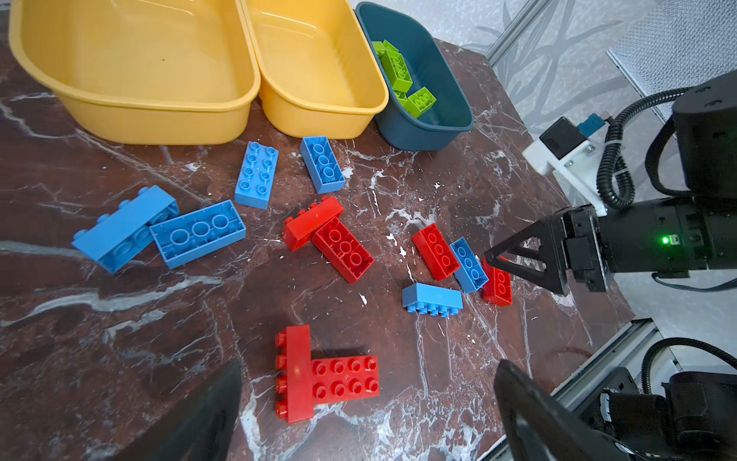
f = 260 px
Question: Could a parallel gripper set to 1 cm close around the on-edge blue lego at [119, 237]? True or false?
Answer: false

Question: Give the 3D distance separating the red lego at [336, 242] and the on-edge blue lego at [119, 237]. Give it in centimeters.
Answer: 17.2 cm

